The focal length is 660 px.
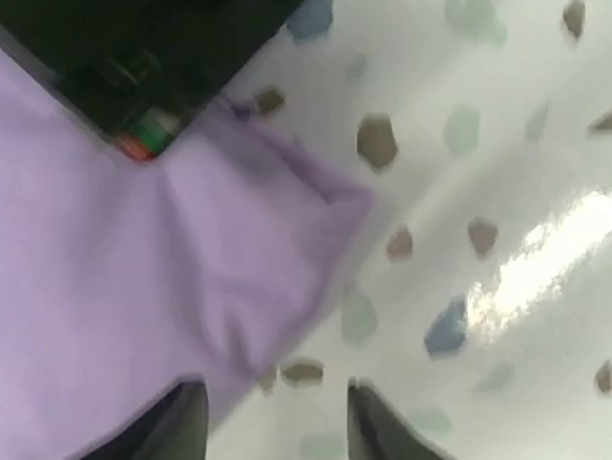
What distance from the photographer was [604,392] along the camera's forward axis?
0.194 meters

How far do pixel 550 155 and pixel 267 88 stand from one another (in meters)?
0.086

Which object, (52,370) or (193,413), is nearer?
(193,413)

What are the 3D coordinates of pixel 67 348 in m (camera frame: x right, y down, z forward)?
(-0.076, 0.038, 0.207)

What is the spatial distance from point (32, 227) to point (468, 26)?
0.143 m

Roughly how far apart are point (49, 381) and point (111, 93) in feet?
0.467

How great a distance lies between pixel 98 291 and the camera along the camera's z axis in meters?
0.203

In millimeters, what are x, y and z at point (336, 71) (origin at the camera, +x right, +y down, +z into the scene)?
(9, -46, 198)

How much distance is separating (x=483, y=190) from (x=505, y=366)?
5.4cm

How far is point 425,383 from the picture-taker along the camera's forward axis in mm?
202

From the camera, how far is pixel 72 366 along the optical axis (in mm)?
208

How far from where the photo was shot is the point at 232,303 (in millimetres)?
204

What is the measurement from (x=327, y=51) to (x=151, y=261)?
82mm

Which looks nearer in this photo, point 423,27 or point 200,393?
point 200,393

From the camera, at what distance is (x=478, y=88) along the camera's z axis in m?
0.192

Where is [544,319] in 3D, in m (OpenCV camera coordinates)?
(0.072, 0.027, 0.195)

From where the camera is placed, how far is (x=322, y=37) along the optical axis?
0.649ft

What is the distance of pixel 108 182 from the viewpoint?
0.196 meters

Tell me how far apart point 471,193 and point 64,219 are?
4.84 inches

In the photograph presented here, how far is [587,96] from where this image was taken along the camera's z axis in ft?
0.617
